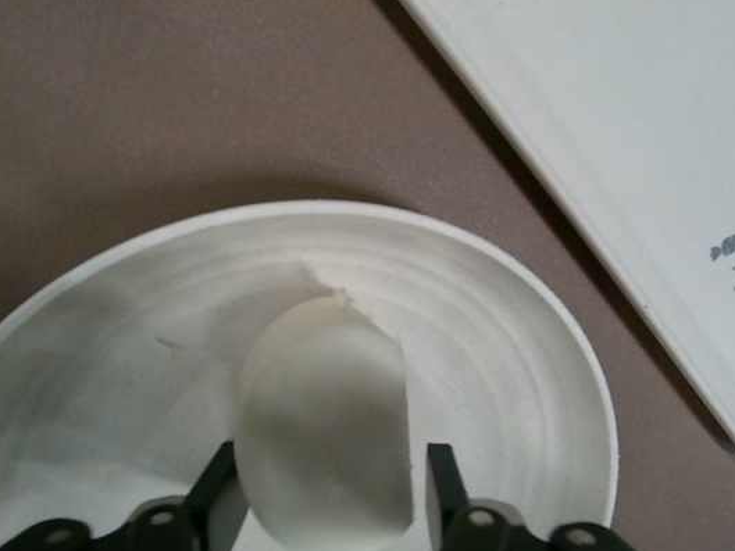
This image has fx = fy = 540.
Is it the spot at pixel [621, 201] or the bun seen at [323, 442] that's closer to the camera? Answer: bun seen at [323, 442]
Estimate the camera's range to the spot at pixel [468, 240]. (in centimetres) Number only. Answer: 13.9
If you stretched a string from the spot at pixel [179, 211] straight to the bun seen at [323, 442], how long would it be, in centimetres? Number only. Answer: 7.0
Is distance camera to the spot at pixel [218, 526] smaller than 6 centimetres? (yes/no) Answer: No
